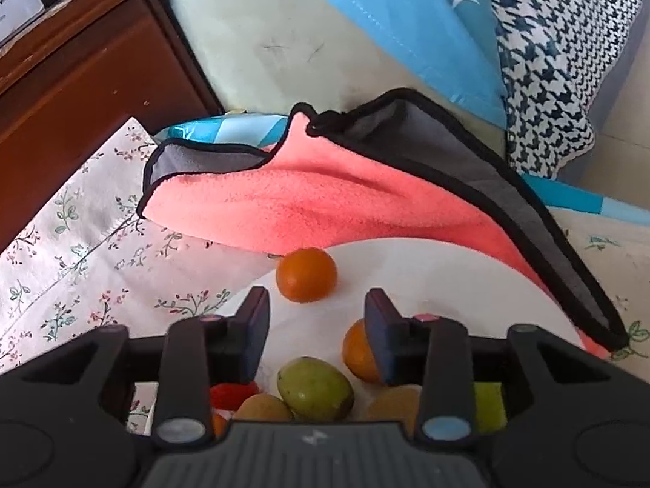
Q: Is the measured width of the orange fruit at pixel (304, 272) above 4.6 cm?
A: no
Q: In which horizontal direction must the floral cloth at pixel (85, 283) be translated to be centred in the frame?
A: right
Q: In the wrist camera image, does the orange fruit at pixel (304, 272) need to be moved right or left to be at the floral cloth at pixel (85, 283)?
A: left
Q: Does the floral cloth at pixel (85, 283) have to move farther from or closer to the camera to get to the orange fruit at pixel (304, 272)?
A: closer
